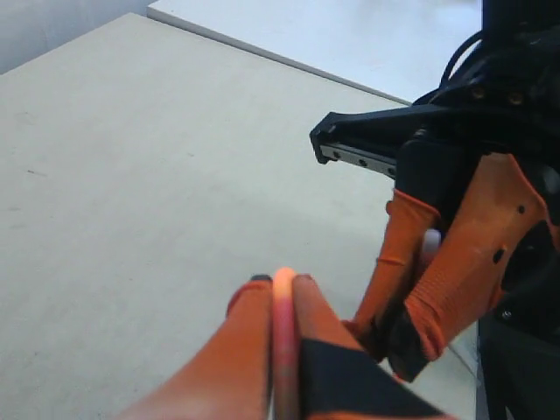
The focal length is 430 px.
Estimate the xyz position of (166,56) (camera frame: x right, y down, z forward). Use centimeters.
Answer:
(-16.0, -19.1, 61.8)

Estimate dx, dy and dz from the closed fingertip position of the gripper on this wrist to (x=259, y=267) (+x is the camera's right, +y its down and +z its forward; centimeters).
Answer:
(-1.9, 3.8, 26.9)

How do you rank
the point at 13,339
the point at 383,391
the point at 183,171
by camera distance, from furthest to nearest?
1. the point at 183,171
2. the point at 13,339
3. the point at 383,391

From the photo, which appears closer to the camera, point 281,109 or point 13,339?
point 13,339

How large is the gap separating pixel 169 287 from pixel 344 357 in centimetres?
30.8

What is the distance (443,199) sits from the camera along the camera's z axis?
6.30 inches

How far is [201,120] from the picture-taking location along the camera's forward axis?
523 millimetres

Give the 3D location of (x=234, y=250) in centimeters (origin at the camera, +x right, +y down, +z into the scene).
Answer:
(-4.1, 5.6, 39.7)

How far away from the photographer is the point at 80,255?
0.371 m

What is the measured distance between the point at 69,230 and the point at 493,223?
35.3cm

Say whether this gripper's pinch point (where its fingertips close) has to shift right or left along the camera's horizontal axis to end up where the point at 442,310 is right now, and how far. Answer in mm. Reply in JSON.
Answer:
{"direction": "right", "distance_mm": 53}

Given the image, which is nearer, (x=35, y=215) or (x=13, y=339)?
(x=13, y=339)

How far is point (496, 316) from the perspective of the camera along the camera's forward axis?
0.374 metres

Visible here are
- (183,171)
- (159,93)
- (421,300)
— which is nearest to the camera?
(421,300)

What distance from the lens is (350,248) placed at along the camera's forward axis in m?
0.421

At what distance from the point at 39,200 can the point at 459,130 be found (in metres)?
0.377

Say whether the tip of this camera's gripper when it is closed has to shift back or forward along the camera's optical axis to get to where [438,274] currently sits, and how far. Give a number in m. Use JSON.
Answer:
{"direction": "forward", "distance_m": 0.030}

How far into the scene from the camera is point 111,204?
0.412m

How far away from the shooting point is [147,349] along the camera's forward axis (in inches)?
12.78

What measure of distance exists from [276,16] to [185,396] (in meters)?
0.739

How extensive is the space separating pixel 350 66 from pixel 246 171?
0.896 feet

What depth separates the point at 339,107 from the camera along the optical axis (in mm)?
589

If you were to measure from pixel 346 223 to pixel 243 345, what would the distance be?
372mm

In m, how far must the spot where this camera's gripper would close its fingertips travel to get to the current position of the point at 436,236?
0.071

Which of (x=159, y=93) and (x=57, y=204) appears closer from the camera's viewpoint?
(x=57, y=204)

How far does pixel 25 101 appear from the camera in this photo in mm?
501

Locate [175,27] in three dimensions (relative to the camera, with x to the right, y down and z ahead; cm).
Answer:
(-16.3, -25.7, 68.5)
